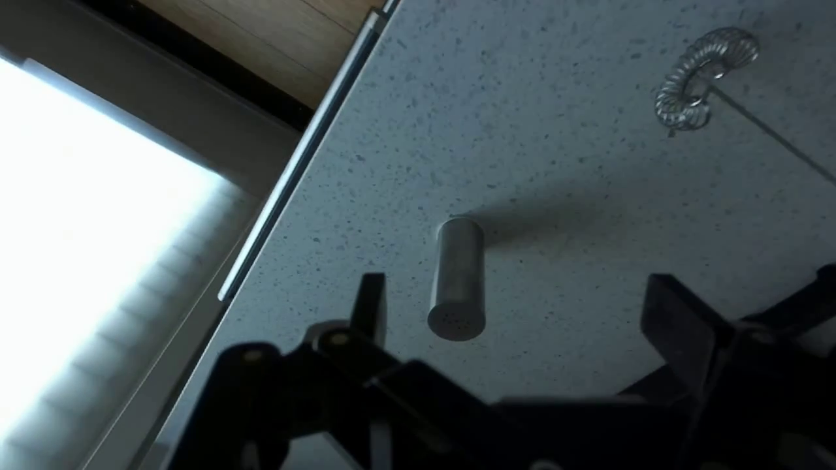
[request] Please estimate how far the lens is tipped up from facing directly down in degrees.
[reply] 36
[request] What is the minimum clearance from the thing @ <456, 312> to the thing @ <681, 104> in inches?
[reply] 4.7
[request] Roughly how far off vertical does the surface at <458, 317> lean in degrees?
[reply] 85
